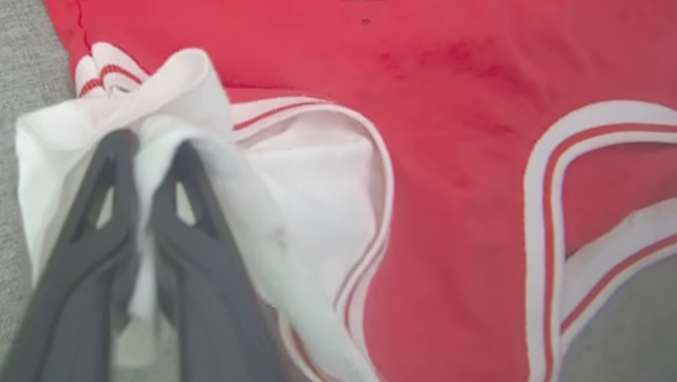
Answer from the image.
depth from camera for point <510, 349>
I need it in millimetres. Roughly is fine.
213 mm
Tell me the distance from the viewpoint to point <312, 15>. I need it in millimetres. Roughly is fine.
214 mm
Compare point <91, 68> with point <265, 62>: which one is closer to the camera?
Point <91, 68>
I want to know how far point <372, 46> is from the camera. I need it in millimetres. Roughly is fine.
221 mm
How far off is point <671, 262> from point <91, 68> in millimetres? Roughly is fine.
241 mm
